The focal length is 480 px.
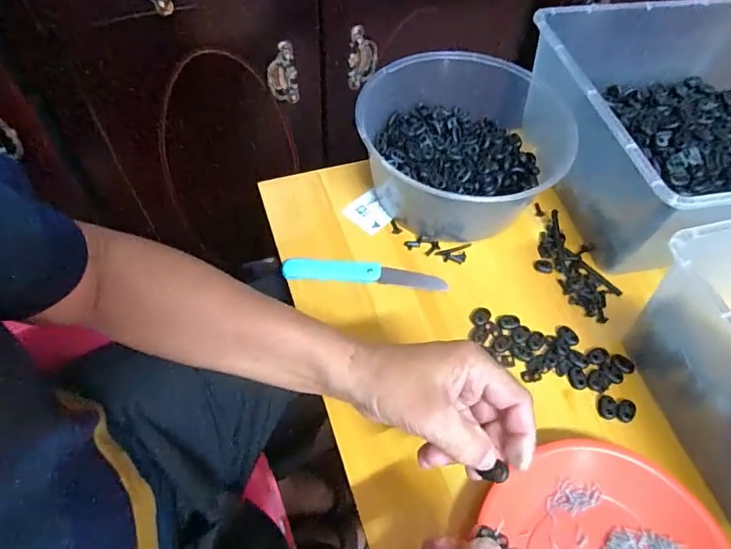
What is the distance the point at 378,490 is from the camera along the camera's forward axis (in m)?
0.398

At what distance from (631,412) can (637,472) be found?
5.9 cm

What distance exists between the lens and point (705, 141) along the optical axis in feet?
1.734

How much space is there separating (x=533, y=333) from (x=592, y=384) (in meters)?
0.069

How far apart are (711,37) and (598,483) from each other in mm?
582

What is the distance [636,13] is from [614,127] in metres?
0.248

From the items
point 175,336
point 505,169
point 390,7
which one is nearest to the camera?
point 175,336

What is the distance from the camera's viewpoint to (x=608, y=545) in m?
0.377

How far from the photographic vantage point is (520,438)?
31.2cm

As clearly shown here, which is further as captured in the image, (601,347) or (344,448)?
(601,347)

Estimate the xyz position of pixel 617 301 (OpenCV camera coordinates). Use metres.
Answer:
(0.262, 0.029, 0.503)

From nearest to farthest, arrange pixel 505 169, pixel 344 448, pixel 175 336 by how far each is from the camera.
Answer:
pixel 175 336 → pixel 344 448 → pixel 505 169

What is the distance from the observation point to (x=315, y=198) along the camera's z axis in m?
0.600

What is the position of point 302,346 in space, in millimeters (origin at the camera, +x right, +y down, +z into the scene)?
(-45, 51, 340)

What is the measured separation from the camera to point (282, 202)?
592 millimetres

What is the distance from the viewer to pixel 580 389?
0.451 meters

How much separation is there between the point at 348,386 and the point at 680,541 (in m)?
0.293

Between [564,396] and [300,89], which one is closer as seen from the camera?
[564,396]

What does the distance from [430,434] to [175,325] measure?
20.0 cm

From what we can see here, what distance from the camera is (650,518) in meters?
0.387

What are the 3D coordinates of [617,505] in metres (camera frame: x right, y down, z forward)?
(0.205, 0.188, 0.393)

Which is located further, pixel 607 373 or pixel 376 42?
pixel 376 42

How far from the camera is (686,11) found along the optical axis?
601 millimetres
